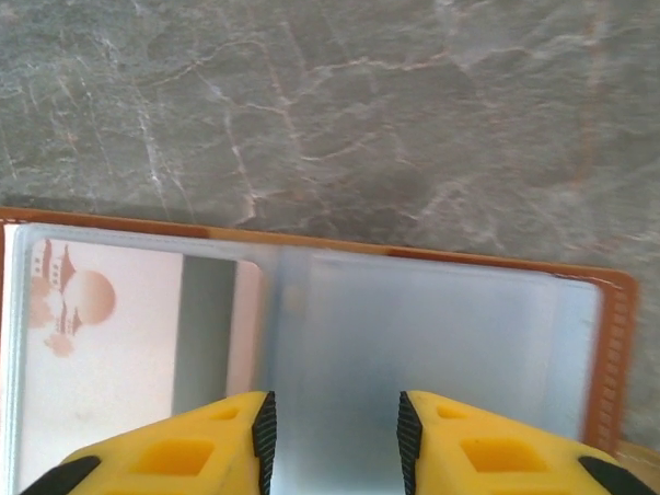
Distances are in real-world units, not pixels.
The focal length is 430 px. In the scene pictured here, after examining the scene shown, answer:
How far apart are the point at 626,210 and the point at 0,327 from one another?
0.511 ft

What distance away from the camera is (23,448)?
10.9cm

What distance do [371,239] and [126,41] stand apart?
0.254 feet

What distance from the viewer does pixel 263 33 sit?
102mm

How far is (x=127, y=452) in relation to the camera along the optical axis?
0.065 m

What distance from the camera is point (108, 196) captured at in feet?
0.357

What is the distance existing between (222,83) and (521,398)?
103 mm

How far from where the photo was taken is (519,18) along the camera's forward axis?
0.319ft

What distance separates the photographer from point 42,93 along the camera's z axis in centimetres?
10.8

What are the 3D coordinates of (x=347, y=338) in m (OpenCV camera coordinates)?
(0.004, 0.021, 0.099)

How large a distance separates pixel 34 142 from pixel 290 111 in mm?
66

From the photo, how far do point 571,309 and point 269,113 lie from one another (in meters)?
0.086

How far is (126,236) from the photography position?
10.5 cm

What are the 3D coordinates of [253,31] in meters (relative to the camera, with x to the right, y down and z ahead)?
(-0.018, -0.052, 0.103)

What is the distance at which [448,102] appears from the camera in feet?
0.328

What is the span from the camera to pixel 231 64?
0.104 meters

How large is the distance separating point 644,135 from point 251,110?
92mm

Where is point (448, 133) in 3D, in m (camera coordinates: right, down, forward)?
(0.028, -0.027, 0.101)
